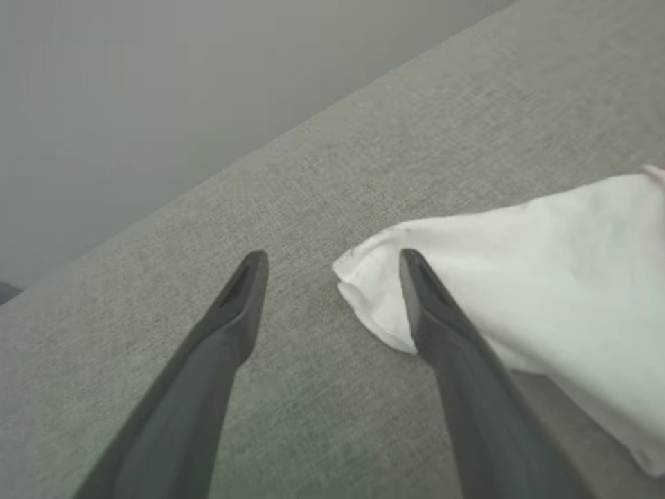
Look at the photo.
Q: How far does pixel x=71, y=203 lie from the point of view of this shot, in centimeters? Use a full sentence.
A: The distance from the camera to pixel x=71, y=203 is 34.1 cm.
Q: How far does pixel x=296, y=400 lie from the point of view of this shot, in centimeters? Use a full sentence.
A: The distance from the camera to pixel x=296, y=400 is 10.8 cm.
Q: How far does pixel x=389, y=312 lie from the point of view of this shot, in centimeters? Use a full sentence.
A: The distance from the camera to pixel x=389, y=312 is 11.2 cm.
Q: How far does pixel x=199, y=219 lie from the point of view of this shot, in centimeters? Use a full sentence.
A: The distance from the camera to pixel x=199, y=219 is 15.9 cm.
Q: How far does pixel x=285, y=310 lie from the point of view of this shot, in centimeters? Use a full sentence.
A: The distance from the camera to pixel x=285, y=310 is 12.3 cm.
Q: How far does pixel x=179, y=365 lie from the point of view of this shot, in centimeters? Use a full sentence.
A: The distance from the camera to pixel x=179, y=365 is 6.9 cm.
